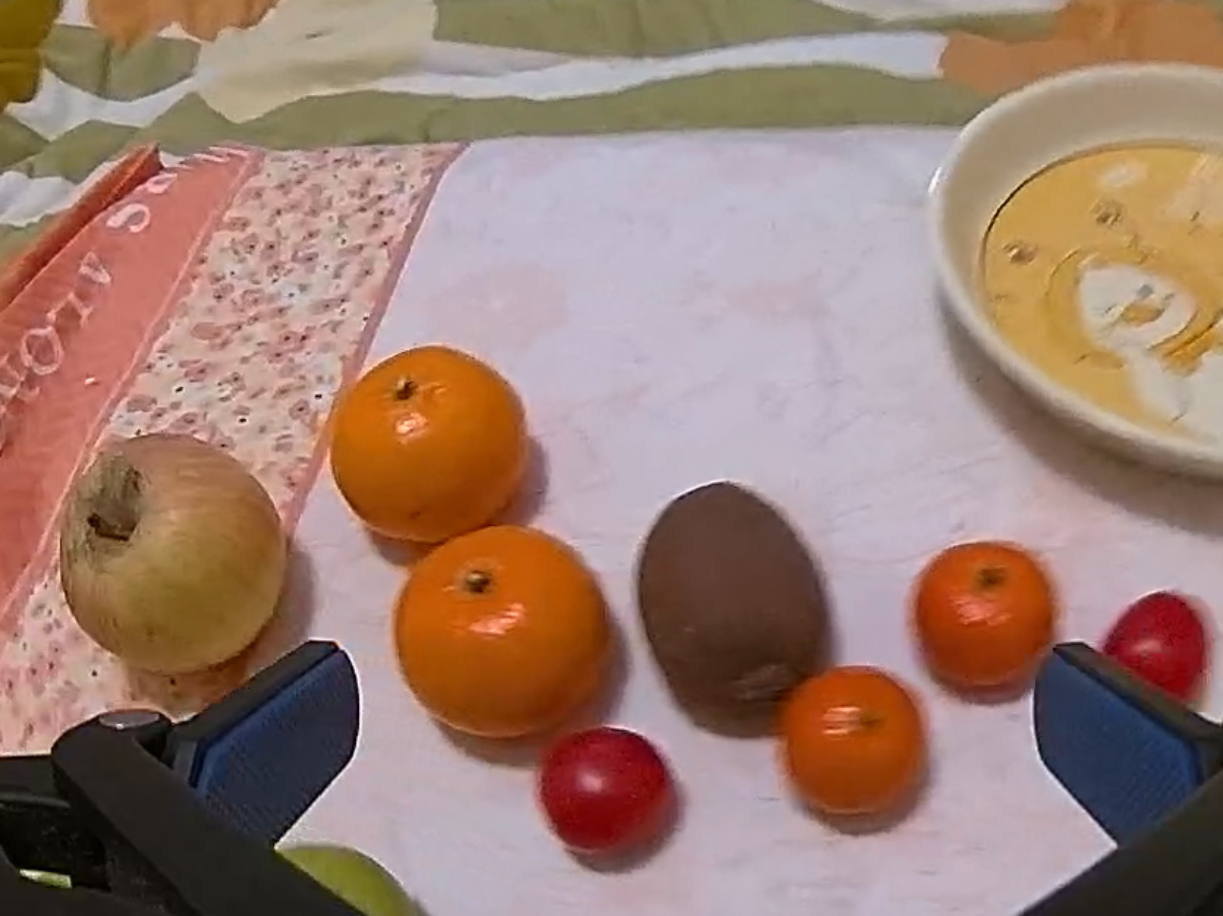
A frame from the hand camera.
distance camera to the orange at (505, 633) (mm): 267
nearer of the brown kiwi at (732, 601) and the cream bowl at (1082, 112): brown kiwi
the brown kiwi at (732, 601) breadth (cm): 4.7
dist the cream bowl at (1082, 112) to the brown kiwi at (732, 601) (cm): 25.2
